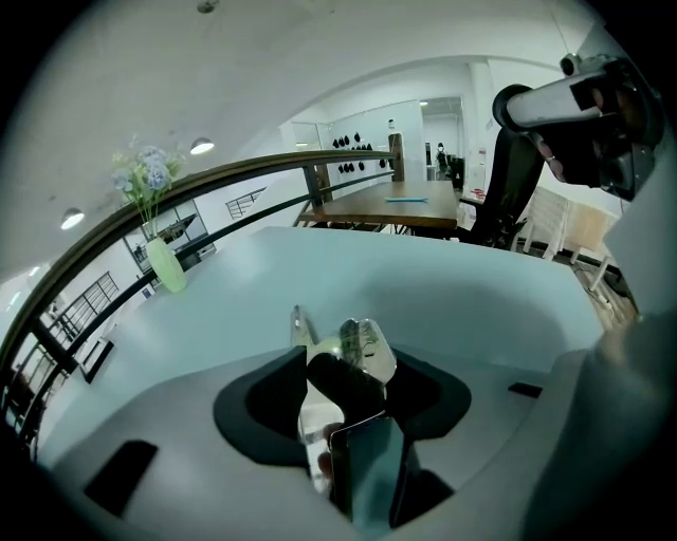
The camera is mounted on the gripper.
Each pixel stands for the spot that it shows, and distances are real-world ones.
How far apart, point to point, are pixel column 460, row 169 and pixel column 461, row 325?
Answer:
About 4789 mm.
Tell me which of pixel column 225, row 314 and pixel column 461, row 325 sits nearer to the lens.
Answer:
It's pixel column 461, row 325.
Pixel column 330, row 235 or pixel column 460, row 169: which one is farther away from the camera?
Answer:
Pixel column 460, row 169, by depth.
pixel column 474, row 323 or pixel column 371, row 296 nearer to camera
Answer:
Going with pixel column 474, row 323.
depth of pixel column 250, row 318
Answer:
Pixel column 250, row 318 sits about 172 mm away.
